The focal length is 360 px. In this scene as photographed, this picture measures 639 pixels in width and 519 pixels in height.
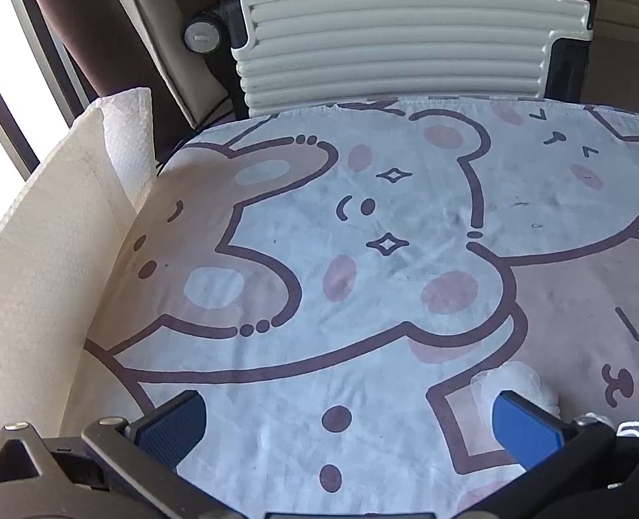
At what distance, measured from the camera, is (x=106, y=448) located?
70 millimetres

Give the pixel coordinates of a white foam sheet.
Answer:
[30,276]

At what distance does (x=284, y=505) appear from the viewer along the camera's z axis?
17.1 centimetres

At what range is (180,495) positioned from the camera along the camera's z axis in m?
0.057

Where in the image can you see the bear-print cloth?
[350,230]

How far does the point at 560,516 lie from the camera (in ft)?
0.135

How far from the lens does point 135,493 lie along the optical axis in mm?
57

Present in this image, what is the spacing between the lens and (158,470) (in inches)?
2.56

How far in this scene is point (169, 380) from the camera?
0.775 feet

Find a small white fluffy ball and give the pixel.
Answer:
(522, 381)

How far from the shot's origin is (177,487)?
0.196 ft
